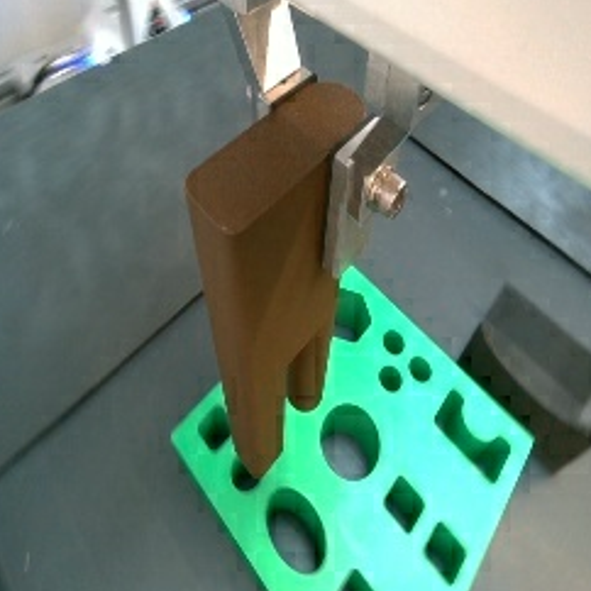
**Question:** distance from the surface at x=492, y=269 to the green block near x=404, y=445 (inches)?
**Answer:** It's about 10.4 in.

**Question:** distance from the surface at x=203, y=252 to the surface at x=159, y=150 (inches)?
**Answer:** It's about 14.0 in.

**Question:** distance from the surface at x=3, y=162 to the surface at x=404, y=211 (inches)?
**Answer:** It's about 18.9 in.

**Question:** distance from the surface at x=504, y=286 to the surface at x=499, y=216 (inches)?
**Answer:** It's about 5.5 in.

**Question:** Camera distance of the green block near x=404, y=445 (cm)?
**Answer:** I'd estimate 33.7 cm.

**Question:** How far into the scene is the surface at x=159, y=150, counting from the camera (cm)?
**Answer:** It's about 43.3 cm away.

